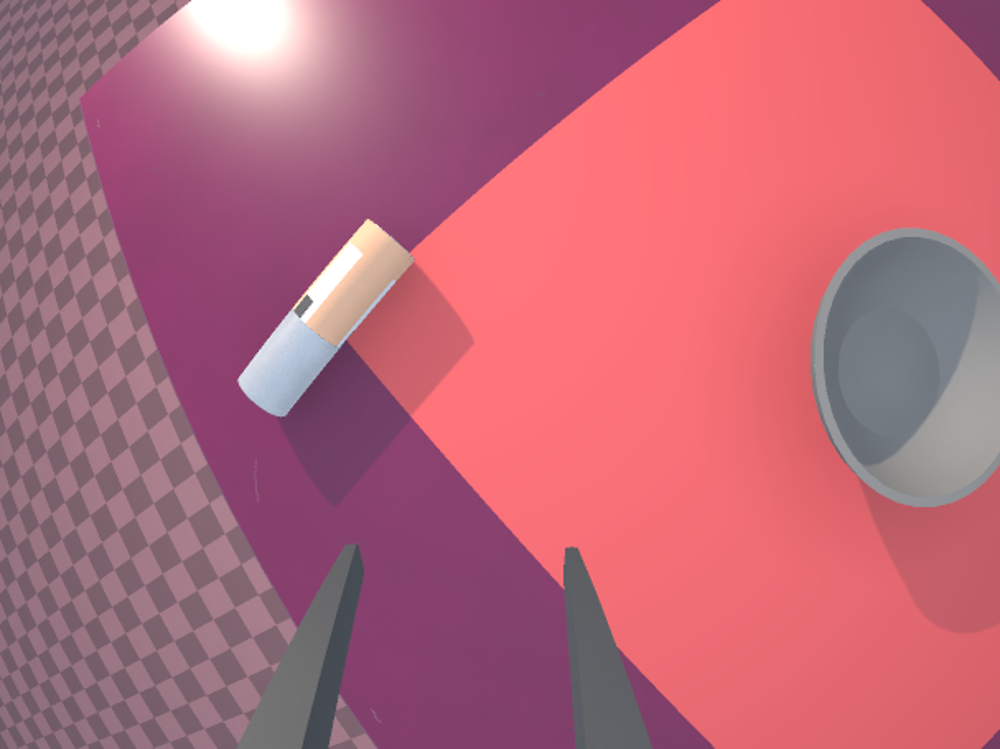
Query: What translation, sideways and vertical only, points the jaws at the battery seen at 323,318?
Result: left 1.9 inches, then up 0.9 inches
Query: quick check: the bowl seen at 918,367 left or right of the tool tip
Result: right
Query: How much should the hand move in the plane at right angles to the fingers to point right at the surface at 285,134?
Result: left 3.1 inches, then up 3.0 inches
